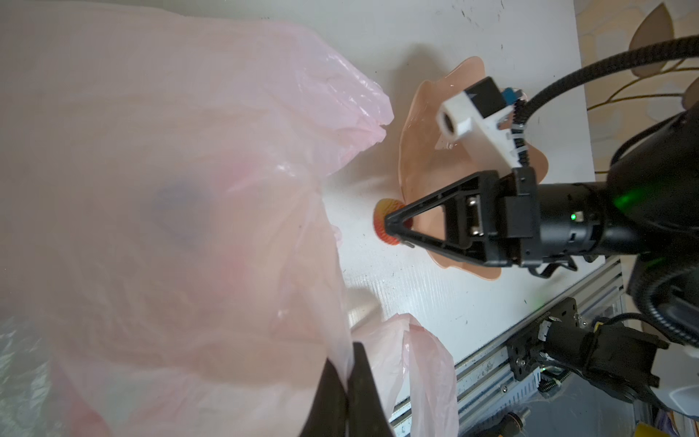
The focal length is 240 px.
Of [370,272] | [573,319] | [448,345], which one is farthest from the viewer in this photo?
[573,319]

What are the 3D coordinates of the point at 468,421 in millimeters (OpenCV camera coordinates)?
(182, 289, 370)

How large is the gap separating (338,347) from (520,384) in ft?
1.640

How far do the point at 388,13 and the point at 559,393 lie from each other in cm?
67.0

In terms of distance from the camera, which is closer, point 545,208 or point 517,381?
point 545,208

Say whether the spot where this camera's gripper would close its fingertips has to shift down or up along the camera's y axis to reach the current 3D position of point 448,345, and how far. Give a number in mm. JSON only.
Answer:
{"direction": "down", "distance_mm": 127}

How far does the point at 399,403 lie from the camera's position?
0.322 m

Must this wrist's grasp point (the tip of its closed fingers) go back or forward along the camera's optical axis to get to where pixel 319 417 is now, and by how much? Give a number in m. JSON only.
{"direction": "back", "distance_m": 0.034}

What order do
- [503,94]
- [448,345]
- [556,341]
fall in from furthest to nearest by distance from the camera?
[556,341]
[448,345]
[503,94]

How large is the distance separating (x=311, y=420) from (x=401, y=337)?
0.228 metres

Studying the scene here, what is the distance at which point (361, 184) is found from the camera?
305 mm

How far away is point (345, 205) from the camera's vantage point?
297 mm

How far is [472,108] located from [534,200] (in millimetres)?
93

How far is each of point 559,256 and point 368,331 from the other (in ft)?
0.646

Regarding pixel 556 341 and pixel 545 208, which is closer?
pixel 545 208

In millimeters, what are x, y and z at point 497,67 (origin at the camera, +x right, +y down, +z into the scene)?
(245, -233, 402)

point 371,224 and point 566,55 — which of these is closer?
point 371,224

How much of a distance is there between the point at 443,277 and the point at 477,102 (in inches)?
8.99

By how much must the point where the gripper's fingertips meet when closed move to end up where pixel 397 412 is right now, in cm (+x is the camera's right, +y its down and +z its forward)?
(6.4, 18.9, 22.6)

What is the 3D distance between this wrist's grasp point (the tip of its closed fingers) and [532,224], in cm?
16.0

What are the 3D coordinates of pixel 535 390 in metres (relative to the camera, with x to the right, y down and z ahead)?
(0.334, 0.288, 0.434)

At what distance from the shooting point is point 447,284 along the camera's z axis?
361 mm

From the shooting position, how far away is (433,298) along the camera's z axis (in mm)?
350

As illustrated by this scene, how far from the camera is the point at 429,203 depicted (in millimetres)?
215

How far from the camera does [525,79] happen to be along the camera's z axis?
431 mm

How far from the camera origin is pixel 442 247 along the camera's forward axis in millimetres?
207

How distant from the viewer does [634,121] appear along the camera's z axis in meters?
0.496
